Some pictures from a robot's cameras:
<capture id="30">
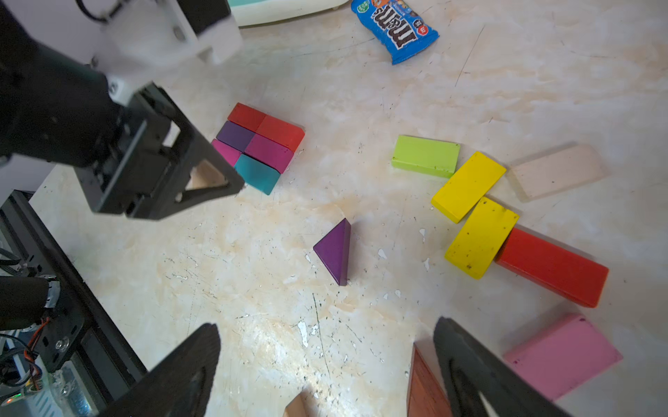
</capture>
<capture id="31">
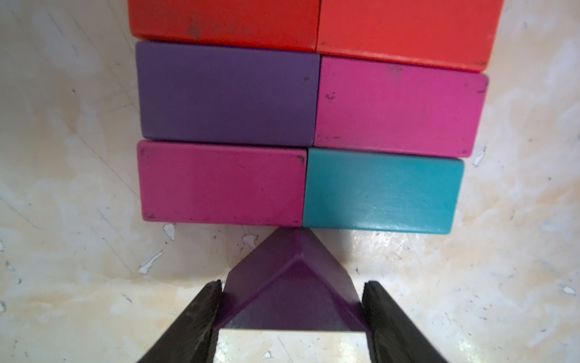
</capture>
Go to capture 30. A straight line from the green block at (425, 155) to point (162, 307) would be 13.7 in long.
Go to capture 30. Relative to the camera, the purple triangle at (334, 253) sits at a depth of 8.5 in.
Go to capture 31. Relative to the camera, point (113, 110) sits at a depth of 3.4 in.
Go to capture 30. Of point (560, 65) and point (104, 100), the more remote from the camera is point (560, 65).
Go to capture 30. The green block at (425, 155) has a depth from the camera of 9.3 in.
